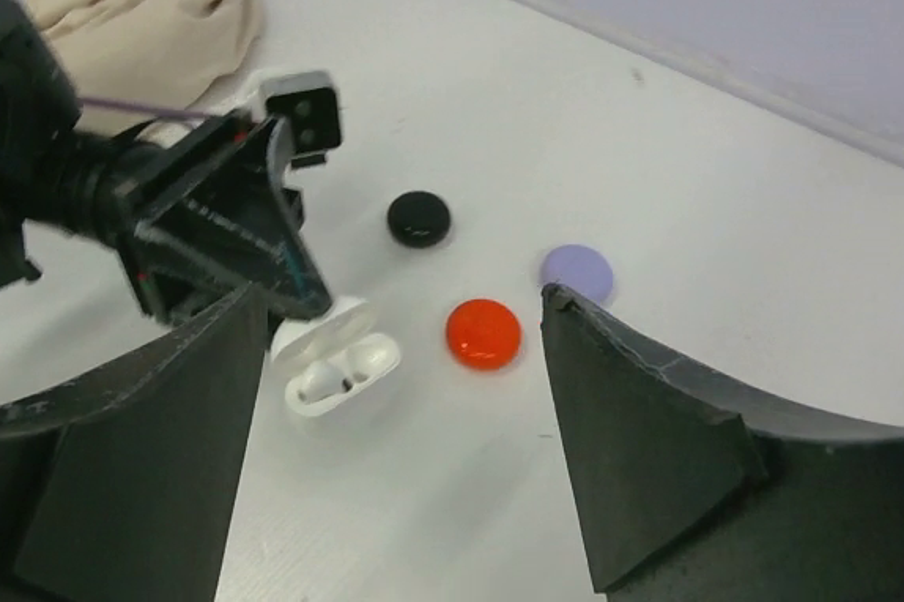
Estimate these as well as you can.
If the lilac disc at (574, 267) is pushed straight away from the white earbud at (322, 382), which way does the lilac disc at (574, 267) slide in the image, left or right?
Right
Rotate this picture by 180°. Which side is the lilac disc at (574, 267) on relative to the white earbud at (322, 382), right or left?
Left
